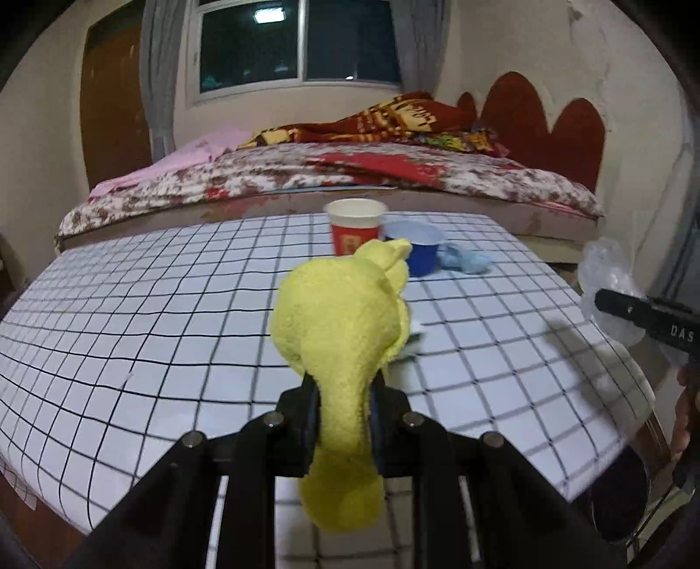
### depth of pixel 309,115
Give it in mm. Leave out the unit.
1613

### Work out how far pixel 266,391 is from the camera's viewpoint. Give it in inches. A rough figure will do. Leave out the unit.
8

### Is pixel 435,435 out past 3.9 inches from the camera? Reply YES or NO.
NO

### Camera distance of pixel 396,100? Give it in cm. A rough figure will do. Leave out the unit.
136

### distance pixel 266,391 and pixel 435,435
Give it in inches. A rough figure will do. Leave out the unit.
6

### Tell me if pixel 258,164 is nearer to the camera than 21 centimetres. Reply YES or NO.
NO

